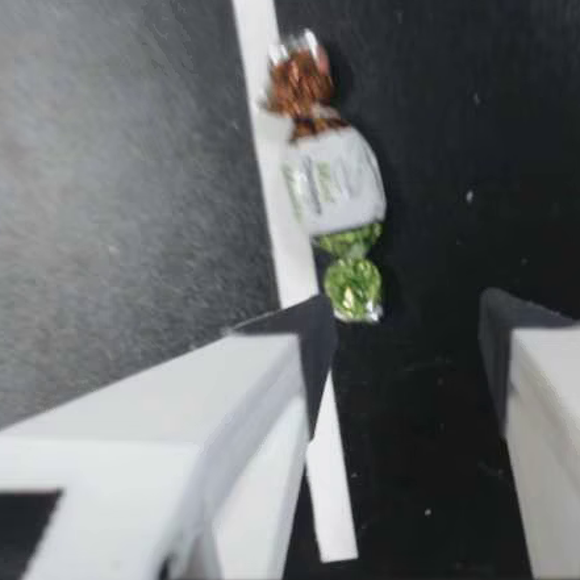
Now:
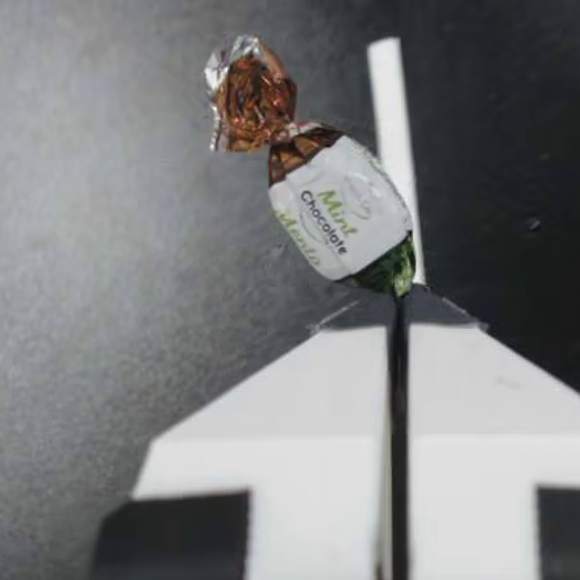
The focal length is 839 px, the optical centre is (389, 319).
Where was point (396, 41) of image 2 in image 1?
out of view
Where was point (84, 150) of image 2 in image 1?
out of view
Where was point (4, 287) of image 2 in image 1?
out of view
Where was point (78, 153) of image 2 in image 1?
out of view
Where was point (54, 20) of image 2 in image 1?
out of view
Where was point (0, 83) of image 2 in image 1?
out of view
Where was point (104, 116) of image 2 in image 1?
out of view
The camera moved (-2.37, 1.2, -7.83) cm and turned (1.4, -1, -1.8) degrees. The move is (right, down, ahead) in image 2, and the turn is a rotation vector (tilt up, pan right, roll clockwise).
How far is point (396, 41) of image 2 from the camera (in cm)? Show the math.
In image 1: out of view, so can't triangulate
Depth by eye ≈ 23.8 cm
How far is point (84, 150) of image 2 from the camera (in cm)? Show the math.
In image 1: out of view, so can't triangulate
Depth by eye ≈ 24.9 cm
